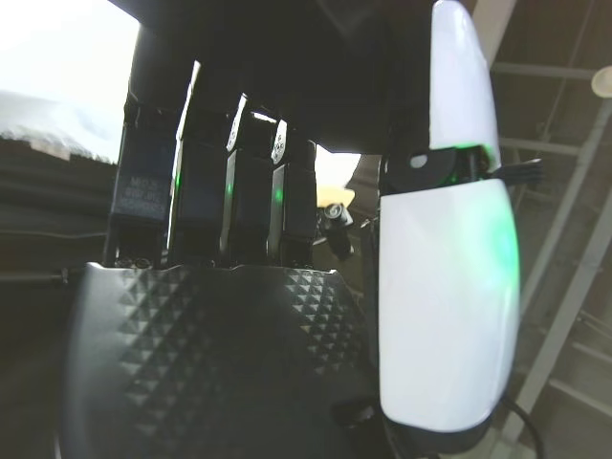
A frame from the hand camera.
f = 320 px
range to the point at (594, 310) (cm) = 195.2
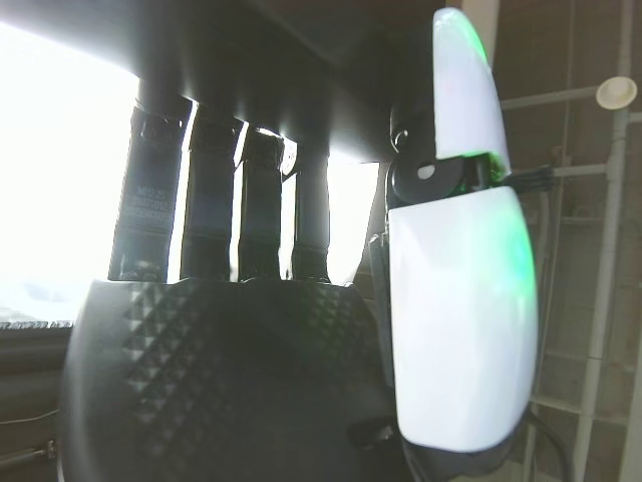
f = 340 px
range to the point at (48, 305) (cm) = 33.7
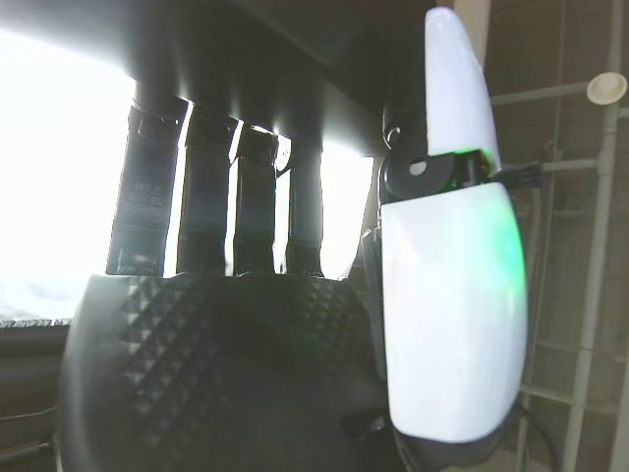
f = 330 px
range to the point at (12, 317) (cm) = 31.3
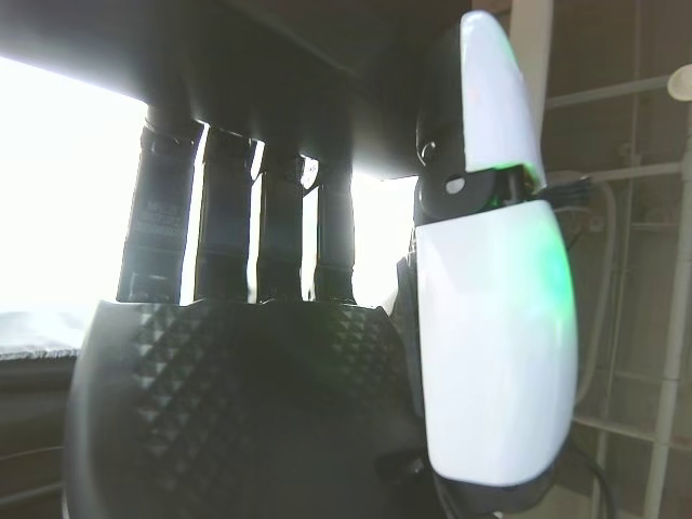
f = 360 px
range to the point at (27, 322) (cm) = 32.8
